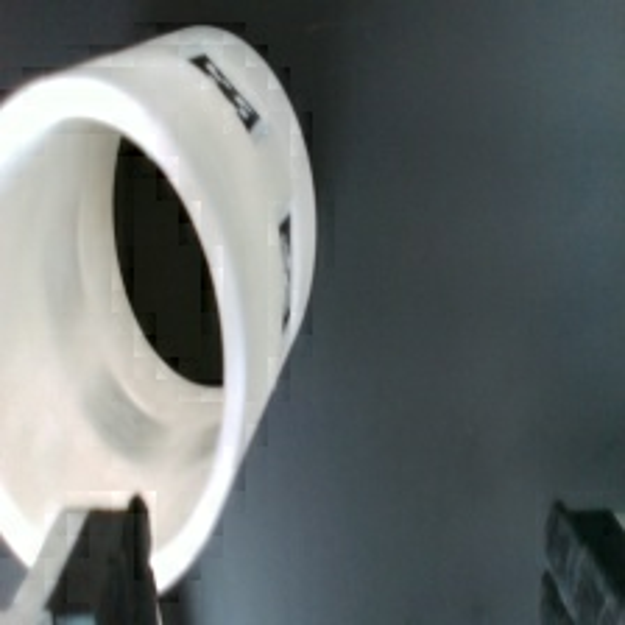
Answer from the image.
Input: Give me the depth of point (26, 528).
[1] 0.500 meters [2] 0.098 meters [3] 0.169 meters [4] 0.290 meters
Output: [2] 0.098 meters
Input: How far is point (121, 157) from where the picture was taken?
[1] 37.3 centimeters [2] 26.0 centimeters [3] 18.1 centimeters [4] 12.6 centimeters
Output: [3] 18.1 centimeters
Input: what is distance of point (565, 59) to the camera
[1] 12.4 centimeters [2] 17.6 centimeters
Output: [2] 17.6 centimeters
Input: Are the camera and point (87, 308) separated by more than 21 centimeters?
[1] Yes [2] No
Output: [2] No
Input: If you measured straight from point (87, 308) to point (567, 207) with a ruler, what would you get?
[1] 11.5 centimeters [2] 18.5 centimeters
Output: [2] 18.5 centimeters
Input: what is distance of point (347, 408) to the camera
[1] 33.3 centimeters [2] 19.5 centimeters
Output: [2] 19.5 centimeters
